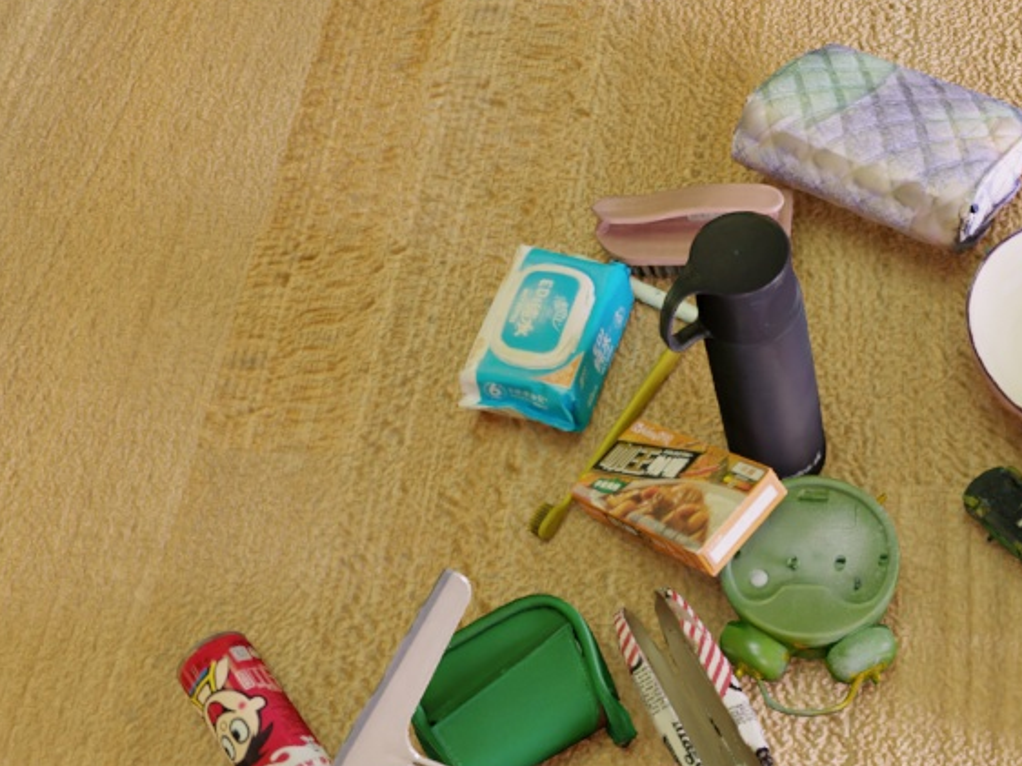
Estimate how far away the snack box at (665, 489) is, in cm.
110.6
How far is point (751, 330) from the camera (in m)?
1.02
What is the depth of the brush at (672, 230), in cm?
121.8
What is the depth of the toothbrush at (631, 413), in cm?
118.1
